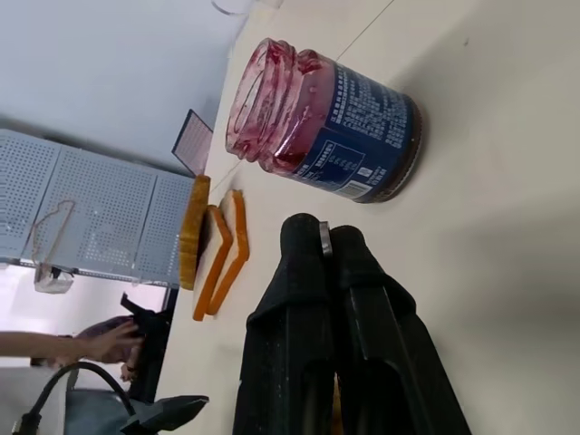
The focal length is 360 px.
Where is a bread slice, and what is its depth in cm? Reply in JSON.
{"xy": [232, 206], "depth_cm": 40.7}
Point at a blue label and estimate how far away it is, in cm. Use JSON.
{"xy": [357, 149], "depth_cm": 14.8}
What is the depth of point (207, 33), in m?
0.791
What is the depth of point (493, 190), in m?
0.131
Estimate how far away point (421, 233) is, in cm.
15.9
